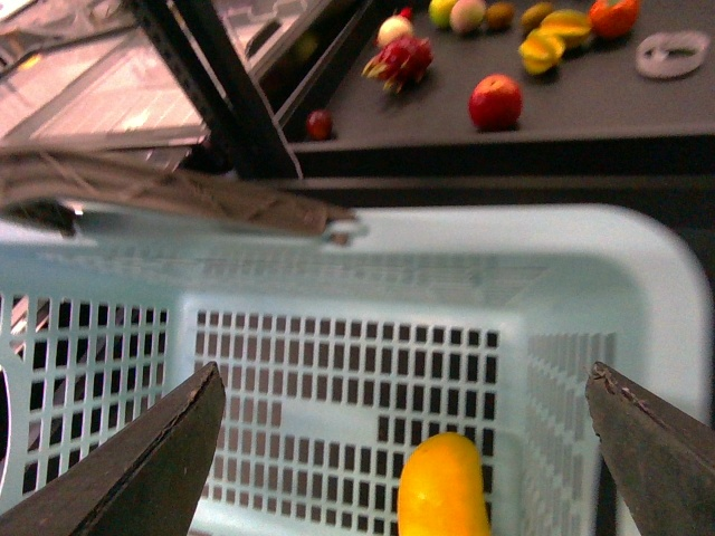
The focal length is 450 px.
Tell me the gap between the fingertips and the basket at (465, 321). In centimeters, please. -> roughly 27.6 cm
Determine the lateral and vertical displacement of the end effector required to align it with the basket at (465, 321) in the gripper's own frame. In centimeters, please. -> 7.9 cm right, then 14.7 cm down
